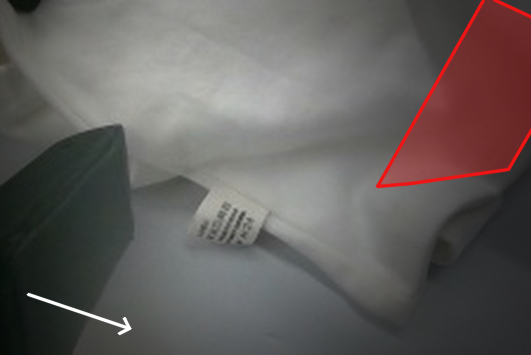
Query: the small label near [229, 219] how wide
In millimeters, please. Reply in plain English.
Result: From the image, the width of the small label near [229, 219] is estimated at 23 mm.
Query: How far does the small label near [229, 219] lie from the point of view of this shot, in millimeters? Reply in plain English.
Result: From the viewpoint of this photo, the small label near [229, 219] is 181 mm away.
